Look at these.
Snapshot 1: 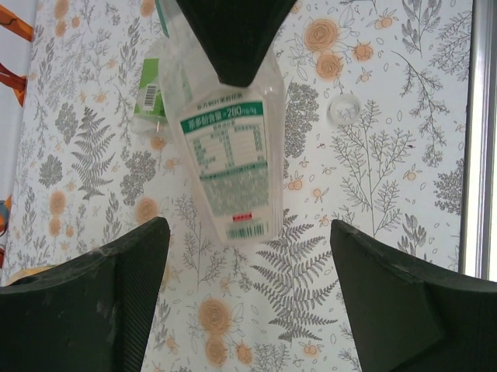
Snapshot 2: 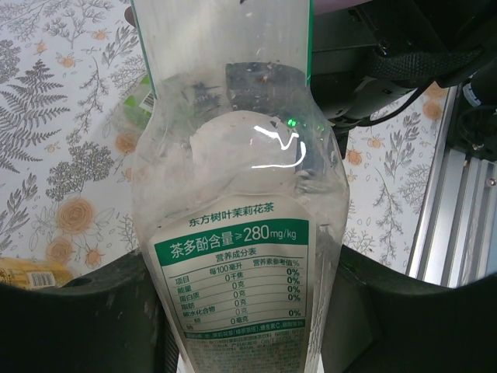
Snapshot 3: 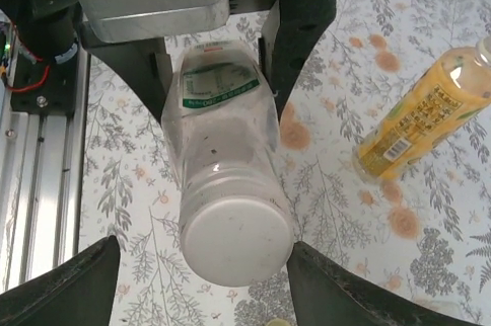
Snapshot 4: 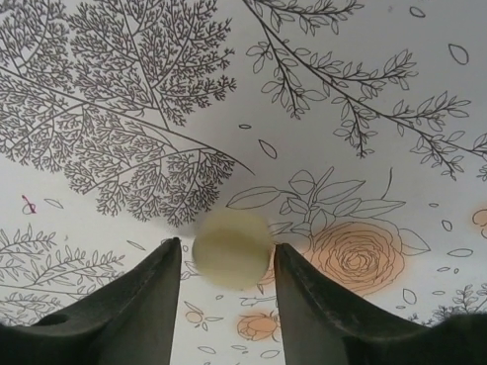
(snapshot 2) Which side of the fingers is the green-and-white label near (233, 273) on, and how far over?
Left 0.004 m

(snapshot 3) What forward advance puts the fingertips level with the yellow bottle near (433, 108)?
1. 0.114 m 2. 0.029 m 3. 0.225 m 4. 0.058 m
3. 0.225 m

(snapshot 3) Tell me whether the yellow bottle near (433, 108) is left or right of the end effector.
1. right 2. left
1. right

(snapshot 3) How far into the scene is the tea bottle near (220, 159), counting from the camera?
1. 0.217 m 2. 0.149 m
2. 0.149 m

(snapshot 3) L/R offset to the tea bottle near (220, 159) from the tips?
Right 0.007 m

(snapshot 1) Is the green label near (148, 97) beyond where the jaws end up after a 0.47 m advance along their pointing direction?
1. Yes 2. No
2. No

